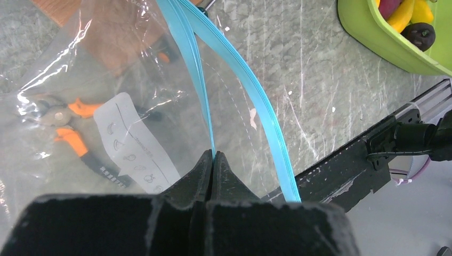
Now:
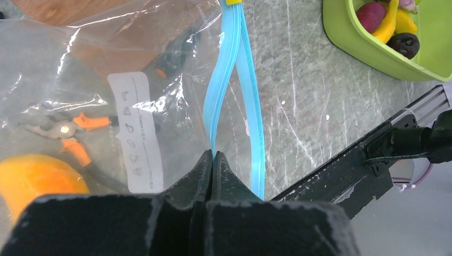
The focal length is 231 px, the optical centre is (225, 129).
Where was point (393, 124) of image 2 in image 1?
[397, 118]
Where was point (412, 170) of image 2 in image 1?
[410, 163]
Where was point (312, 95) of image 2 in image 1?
[319, 86]
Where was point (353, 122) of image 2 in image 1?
[358, 115]
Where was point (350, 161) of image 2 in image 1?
[352, 154]
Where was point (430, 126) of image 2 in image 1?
[435, 123]
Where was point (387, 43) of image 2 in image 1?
[401, 33]
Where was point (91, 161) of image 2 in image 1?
[88, 151]
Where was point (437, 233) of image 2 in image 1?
[425, 225]
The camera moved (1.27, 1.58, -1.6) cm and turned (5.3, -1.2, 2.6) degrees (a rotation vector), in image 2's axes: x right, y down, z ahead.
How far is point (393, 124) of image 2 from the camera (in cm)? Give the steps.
In image 1: (397, 118)
Lens distortion: small
Without the rotation = (397, 118) rotated by (-5.3, 1.2, -2.6) degrees = (404, 131)
Disparity in x = 404 - 393 = 11 px
Pixels from centre = 404 - 225 = 179 px
Depth = (focal length * move right - pixels from centre * move ahead) / disparity = (231 * 1.27 - 179 * (-1.6)) / 11 = (293.37 - (-286.4)) / 11 = 579.77 / 11 = 52.7 cm
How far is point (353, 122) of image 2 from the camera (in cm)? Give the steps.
In image 1: (358, 115)
Lens distortion: small
Without the rotation = (358, 115) rotated by (-5.3, 1.2, -2.6) degrees = (364, 130)
Disparity in x = 364 - 353 = 11 px
Pixels from centre = 364 - 225 = 139 px
Depth = (focal length * move right - pixels from centre * move ahead) / disparity = (231 * 1.27 - 139 * (-1.6)) / 11 = (293.37 - (-222.4)) / 11 = 515.77 / 11 = 46.9 cm
